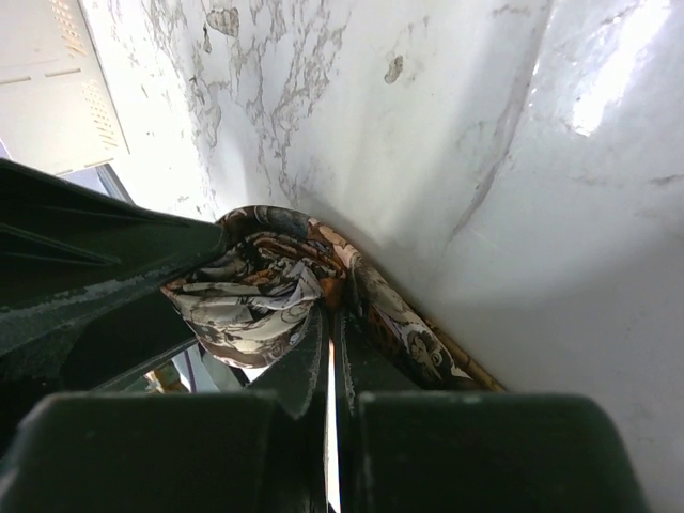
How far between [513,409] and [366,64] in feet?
0.288

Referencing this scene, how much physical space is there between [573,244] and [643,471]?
0.049 meters

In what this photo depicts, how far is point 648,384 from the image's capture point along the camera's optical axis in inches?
2.92

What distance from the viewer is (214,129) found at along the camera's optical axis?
0.194 meters

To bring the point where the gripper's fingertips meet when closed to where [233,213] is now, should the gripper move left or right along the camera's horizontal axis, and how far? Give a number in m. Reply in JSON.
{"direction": "left", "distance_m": 0.039}

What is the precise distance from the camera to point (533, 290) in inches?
3.40

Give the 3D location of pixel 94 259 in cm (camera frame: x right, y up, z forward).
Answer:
(-7.6, -0.1, 12.9)

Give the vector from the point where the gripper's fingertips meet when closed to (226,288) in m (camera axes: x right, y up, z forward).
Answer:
(-0.037, 0.010, -0.008)

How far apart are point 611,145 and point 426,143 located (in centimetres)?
3.8

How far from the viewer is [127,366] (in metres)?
0.155

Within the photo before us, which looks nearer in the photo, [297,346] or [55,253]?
[297,346]

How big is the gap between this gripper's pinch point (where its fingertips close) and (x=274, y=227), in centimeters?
4.0

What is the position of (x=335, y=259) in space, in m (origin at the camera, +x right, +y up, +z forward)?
(-0.002, -0.001, 0.138)

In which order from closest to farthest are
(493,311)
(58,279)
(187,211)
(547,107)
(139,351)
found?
1. (547,107)
2. (493,311)
3. (58,279)
4. (139,351)
5. (187,211)

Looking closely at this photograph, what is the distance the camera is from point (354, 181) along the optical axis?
0.122 meters

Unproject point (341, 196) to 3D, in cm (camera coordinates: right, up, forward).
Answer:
(0.0, 1.9, 13.0)

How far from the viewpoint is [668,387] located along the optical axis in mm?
72

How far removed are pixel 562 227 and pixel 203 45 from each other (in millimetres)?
154

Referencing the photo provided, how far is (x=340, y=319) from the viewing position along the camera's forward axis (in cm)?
12.9

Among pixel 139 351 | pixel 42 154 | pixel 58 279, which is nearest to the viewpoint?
pixel 58 279

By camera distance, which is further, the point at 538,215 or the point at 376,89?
the point at 376,89

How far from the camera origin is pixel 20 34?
30.4 cm

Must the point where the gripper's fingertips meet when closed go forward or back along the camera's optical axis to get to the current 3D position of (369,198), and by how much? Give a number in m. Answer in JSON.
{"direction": "back", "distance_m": 0.030}

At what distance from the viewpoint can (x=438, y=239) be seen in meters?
0.103

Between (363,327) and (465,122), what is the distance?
7.1 centimetres

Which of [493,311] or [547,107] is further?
[493,311]

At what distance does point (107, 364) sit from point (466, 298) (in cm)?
13.2
